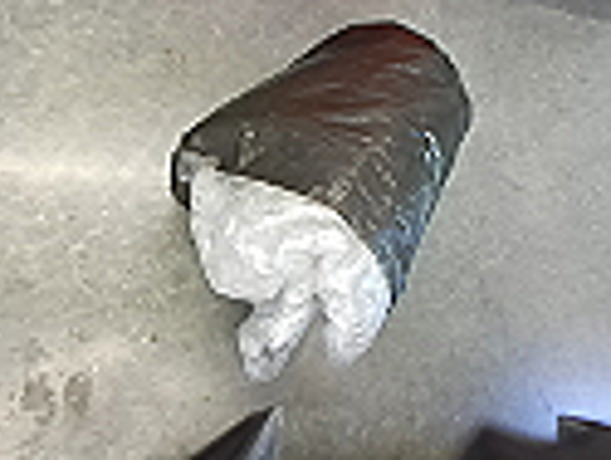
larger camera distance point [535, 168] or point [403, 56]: point [535, 168]
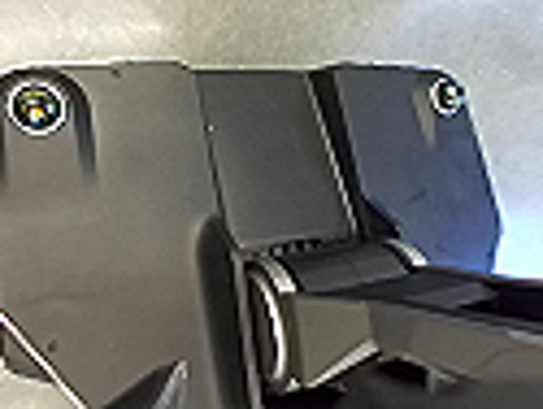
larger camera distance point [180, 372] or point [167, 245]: point [167, 245]
